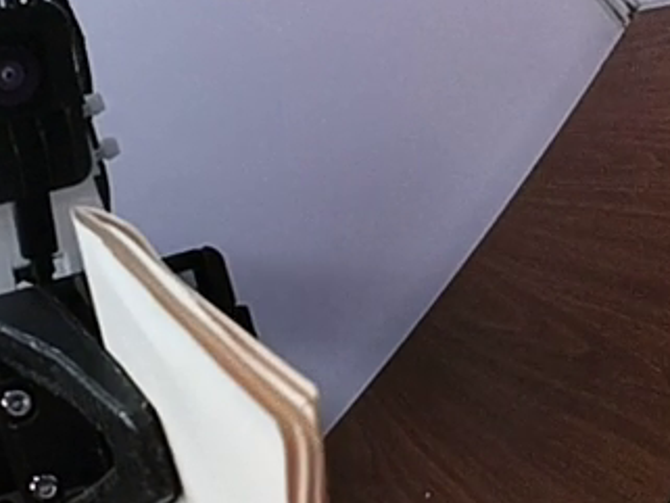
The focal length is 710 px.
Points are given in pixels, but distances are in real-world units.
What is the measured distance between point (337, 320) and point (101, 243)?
70.1 cm

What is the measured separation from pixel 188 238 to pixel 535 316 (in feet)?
1.181

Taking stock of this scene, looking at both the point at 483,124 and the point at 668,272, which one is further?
the point at 483,124

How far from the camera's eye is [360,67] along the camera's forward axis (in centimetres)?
77.1

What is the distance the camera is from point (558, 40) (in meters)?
0.857

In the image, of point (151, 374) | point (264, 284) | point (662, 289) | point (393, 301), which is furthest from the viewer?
point (393, 301)

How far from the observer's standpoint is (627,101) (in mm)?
715

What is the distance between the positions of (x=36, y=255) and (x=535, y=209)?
0.626 meters

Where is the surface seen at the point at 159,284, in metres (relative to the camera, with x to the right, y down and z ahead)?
(-0.023, 0.005, 0.092)

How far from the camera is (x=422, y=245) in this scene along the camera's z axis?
826mm

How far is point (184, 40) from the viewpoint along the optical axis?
70.2 cm

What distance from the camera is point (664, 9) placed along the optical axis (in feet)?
2.505

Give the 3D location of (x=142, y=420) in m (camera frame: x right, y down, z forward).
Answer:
(-0.029, 0.026, 0.104)

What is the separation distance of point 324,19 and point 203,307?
2.346 feet

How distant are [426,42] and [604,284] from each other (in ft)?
1.201

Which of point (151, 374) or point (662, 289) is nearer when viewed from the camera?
point (151, 374)

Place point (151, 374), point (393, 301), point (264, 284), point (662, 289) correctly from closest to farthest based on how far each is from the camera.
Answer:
point (151, 374) < point (662, 289) < point (264, 284) < point (393, 301)

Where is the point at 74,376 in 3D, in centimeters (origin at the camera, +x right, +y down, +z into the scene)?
(-4.7, 2.3, 12.1)

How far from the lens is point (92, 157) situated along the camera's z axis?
0.572ft

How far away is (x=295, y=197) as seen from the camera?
0.767m

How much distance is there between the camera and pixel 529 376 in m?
0.578

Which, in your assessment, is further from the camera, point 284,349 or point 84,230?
point 284,349

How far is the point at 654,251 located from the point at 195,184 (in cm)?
45.4
